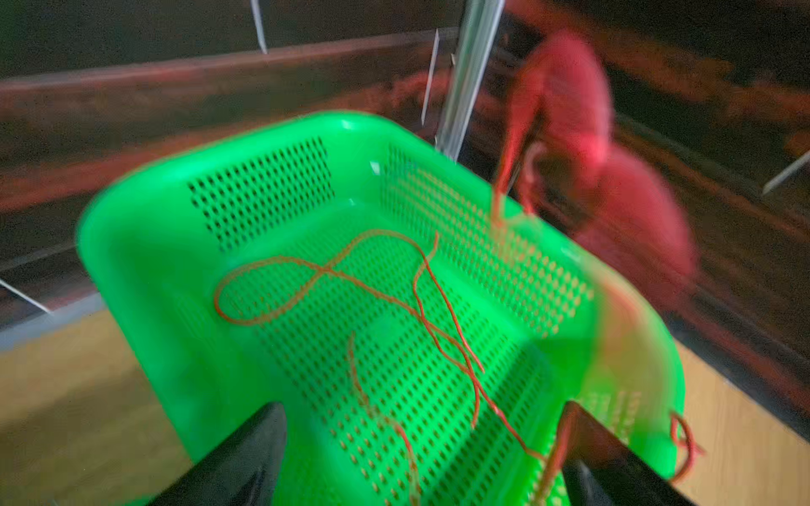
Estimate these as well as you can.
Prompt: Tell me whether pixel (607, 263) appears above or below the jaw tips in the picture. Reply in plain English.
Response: Pixel (607, 263) appears above the jaw tips in the picture.

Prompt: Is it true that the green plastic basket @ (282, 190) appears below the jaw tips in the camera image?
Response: No.

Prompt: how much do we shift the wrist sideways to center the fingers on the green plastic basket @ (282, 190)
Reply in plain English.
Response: Lining my fingers up with the green plastic basket takes a sideways move of 13.6 cm to the left.

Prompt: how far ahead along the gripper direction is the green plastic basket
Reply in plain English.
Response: Along where the gripper points, the separation between its tips and the green plastic basket is 23.1 cm.

